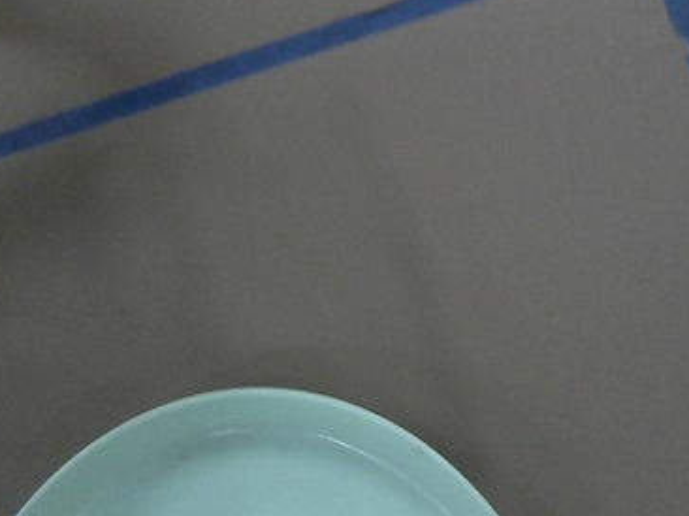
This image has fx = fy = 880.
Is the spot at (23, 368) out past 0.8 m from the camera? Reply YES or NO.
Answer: NO.
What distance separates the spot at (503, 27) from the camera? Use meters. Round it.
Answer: 0.30 m.
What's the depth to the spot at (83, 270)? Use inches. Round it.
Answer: 13 in.
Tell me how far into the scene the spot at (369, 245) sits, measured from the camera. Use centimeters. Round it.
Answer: 30 cm.
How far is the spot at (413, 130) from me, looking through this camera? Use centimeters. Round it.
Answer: 30 cm.
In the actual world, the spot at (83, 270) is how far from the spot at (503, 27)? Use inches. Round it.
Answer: 7 in.
